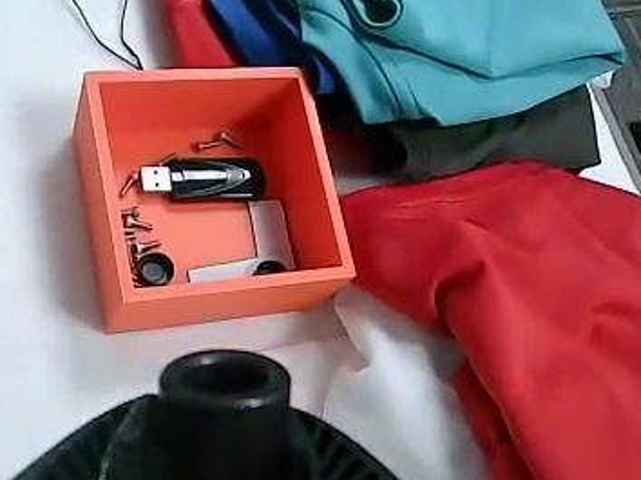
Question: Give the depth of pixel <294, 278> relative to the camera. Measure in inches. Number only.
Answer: 13.2

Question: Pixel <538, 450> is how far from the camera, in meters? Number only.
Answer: 0.298

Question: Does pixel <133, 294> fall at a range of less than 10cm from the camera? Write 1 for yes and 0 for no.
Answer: 0

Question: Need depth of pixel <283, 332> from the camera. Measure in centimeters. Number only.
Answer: 37.7

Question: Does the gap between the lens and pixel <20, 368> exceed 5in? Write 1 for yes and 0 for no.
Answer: 1

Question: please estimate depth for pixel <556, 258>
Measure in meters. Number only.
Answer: 0.379

